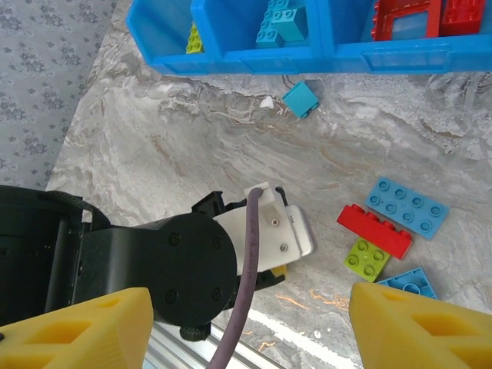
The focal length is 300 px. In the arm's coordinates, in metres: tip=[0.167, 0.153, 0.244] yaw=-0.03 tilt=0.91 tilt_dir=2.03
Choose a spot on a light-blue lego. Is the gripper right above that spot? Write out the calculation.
Light-blue lego: pixel (403, 205)
Where the gripper would land: (380, 288)
Error right in the image ≈ 0.034 m
Error up in the image ≈ 0.071 m
Image right, in the arm's axes = (cos(yaw), sin(yaw)) = (cos(-0.03), sin(-0.03)) = (1.000, -0.030)
Image up, in the arm's axes = (-sin(yaw), cos(yaw)) = (0.030, 1.000)
Move = error right × image right + error up × image up = 0.034 × (1.000, -0.030) + 0.071 × (0.030, 1.000) = (0.036, 0.070) m
Goal = tip + move = (0.167, 0.153) + (0.036, 0.070) = (0.203, 0.223) m
Length of the move = √(0.036² + 0.070²) = 0.079 m
Lined up (within 0.02 m)? 0.079 ≥ 0.02, so no
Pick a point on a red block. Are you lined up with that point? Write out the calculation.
Red block: pixel (381, 234)
Where the gripper would land: (380, 288)
Error right in the image ≈ 0.013 m
Error up in the image ≈ 0.045 m
Image right, in the arm's axes = (cos(yaw), sin(yaw)) = (cos(-0.03), sin(-0.03)) = (1.000, -0.030)
Image up, in the arm's axes = (-sin(yaw), cos(yaw)) = (0.030, 1.000)
Move = error right × image right + error up × image up = 0.013 × (1.000, -0.030) + 0.045 × (0.030, 1.000) = (0.014, 0.045) m
Goal = tip + move = (0.167, 0.153) + (0.014, 0.045) = (0.181, 0.198) m
Length of the move = √(0.014² + 0.045²) = 0.047 m
Lined up (within 0.02 m)? 0.047 ≥ 0.02, so no
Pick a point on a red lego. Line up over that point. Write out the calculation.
Red lego: pixel (462, 17)
Where the gripper would land: (380, 288)
Error right in the image ≈ 0.114 m
Error up in the image ≈ 0.242 m
Image right, in the arm's axes = (cos(yaw), sin(yaw)) = (cos(-0.03), sin(-0.03)) = (1.000, -0.030)
Image up, in the arm's axes = (-sin(yaw), cos(yaw)) = (0.030, 1.000)
Move = error right × image right + error up × image up = 0.114 × (1.000, -0.030) + 0.242 × (0.030, 1.000) = (0.121, 0.239) m
Goal = tip + move = (0.167, 0.153) + (0.121, 0.239) = (0.288, 0.392) m
Length of the move = √(0.121² + 0.239²) = 0.268 m
Lined up to begin with (within 0.02 m)? 0.268 ≥ 0.02, so no
